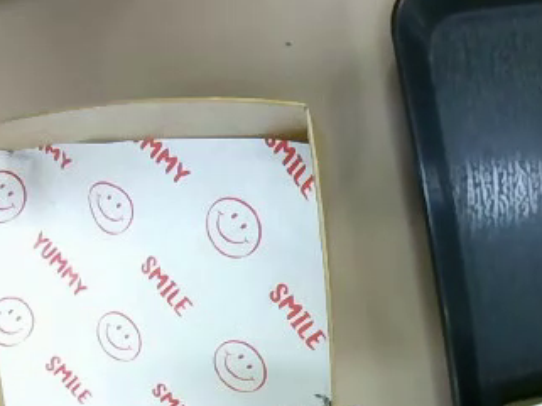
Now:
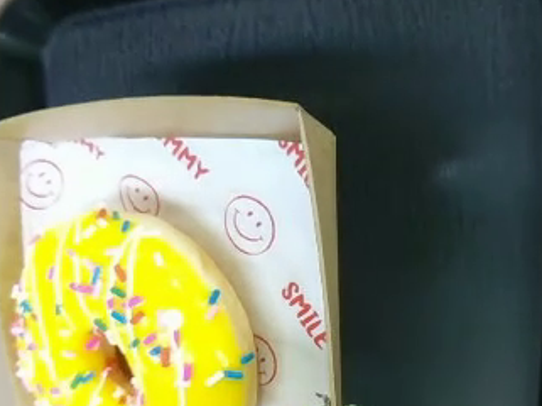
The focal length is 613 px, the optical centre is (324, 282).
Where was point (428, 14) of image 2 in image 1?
out of view
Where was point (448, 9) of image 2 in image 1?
out of view
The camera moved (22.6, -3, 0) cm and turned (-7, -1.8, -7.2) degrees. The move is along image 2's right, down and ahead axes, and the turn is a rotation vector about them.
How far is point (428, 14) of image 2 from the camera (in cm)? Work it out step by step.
In image 1: out of view, so can't triangulate
Estimated depth ≈ 25.8 cm
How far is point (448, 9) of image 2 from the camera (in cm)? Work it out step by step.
In image 1: out of view, so can't triangulate
Estimated depth ≈ 25.7 cm
